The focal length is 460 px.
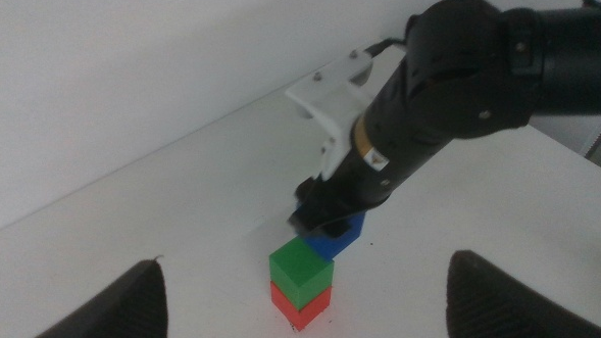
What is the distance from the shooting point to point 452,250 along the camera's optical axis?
61.8 centimetres

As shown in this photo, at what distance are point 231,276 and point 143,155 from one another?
0.913 ft

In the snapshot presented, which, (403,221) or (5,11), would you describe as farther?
(403,221)

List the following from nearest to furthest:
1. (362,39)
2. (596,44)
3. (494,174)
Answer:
(596,44), (494,174), (362,39)

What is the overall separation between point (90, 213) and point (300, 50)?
1.497ft

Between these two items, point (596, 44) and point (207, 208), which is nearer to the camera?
point (596, 44)

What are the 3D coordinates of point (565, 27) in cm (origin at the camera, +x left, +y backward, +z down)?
(-13.0, -23.0, -7.0)

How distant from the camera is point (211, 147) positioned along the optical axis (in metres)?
0.758

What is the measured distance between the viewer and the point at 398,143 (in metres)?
0.291

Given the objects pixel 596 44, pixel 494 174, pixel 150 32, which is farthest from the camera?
pixel 494 174

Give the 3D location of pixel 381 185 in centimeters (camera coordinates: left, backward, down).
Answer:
(-5.9, -34.0, 1.2)

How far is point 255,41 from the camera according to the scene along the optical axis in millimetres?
770

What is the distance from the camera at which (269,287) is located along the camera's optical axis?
58.1cm

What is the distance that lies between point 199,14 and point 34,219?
0.375 m

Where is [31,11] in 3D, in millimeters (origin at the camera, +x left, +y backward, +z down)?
(303, -517, -177)

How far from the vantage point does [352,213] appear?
38.3 centimetres

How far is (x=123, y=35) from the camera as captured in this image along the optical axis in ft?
1.998

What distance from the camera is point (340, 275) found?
0.593m

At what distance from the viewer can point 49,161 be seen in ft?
2.104

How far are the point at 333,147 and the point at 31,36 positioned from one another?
41.1 centimetres

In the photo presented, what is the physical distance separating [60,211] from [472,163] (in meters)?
0.617

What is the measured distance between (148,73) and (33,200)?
0.246m
